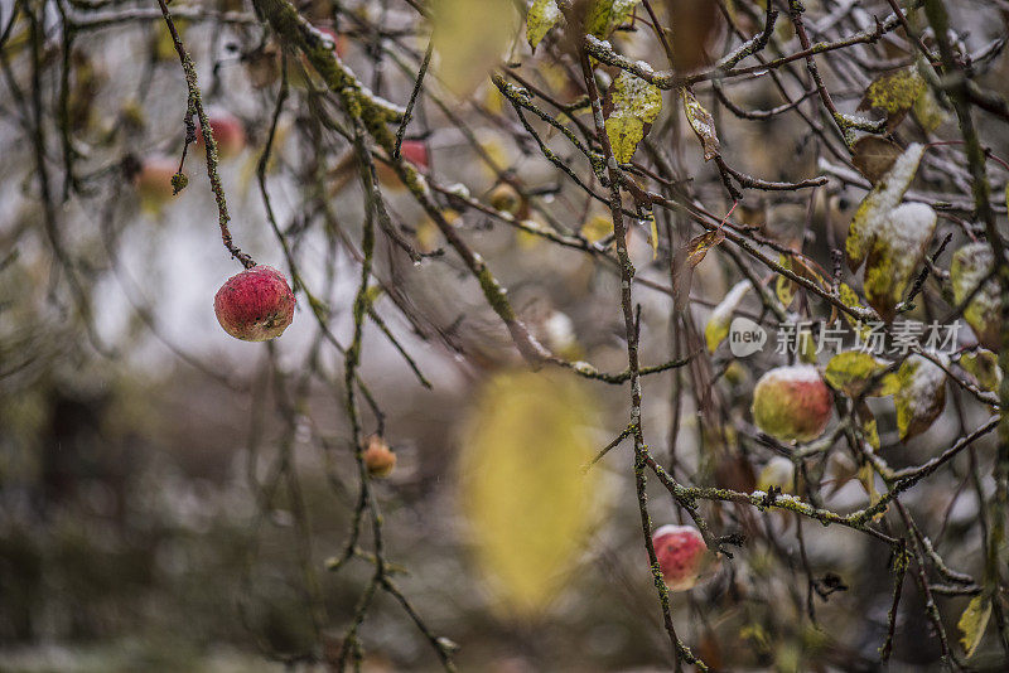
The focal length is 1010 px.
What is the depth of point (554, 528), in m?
0.369
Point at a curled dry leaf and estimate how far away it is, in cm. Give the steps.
Position in the image: (880, 206)
Edges: (848, 265), (917, 144)
Size in the image = √((917 − 848)² + (265 − 144)²) = 139 px
Actual size ≈ 6.5 cm
Distance from the camera = focal length × actual size / size in the image = 1010 × 6.5 / 139 = 47.2 cm
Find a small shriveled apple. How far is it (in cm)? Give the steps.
Position in the image: (255, 304)
Edges: (217, 318), (293, 293)
Size in the image = √((293 − 217)² + (318 − 293)²) = 80 px
Actual size ≈ 4.5 cm
Distance from the camera = focal length × actual size / size in the image = 1010 × 4.5 / 80 = 56.8 cm
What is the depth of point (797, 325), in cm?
71.2
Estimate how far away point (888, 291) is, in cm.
44.7
